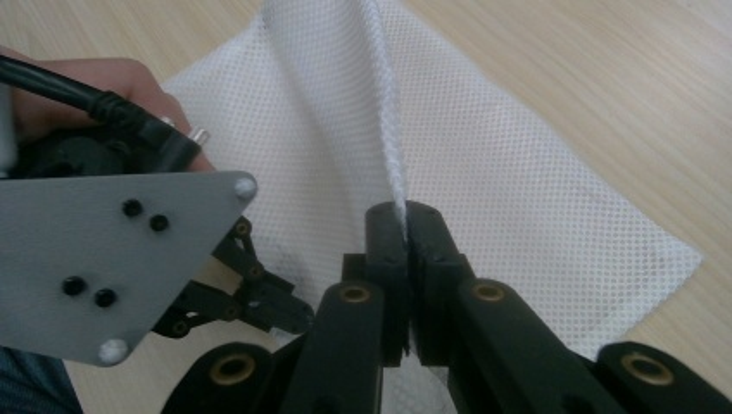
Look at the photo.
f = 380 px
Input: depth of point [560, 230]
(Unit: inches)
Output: About 8.9 inches.
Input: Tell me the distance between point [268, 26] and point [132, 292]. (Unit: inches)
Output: About 9.0 inches.
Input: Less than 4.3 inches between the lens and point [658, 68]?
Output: No.
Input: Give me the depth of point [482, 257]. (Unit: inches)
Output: About 8.8 inches.
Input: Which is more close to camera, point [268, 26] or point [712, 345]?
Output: Point [712, 345].
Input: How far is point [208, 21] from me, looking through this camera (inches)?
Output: About 11.8 inches.
